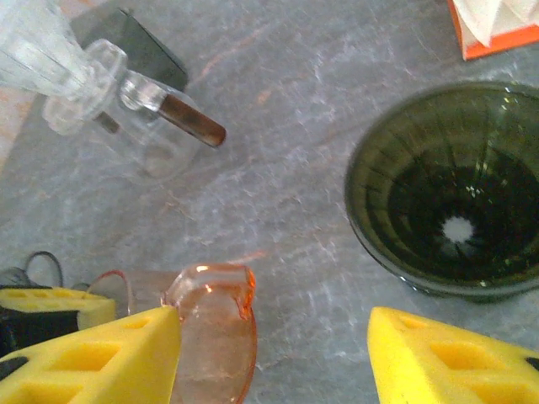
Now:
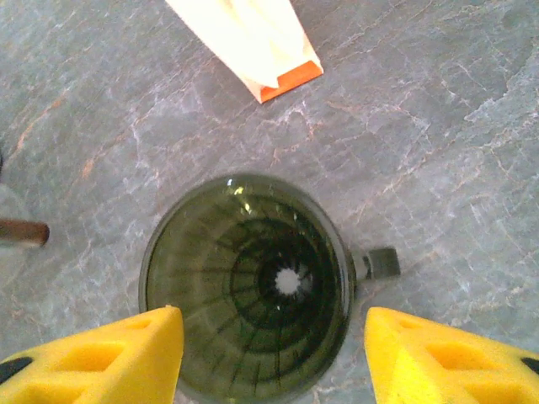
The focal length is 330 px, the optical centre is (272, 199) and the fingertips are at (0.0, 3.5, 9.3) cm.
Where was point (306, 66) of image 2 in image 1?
[529, 30]
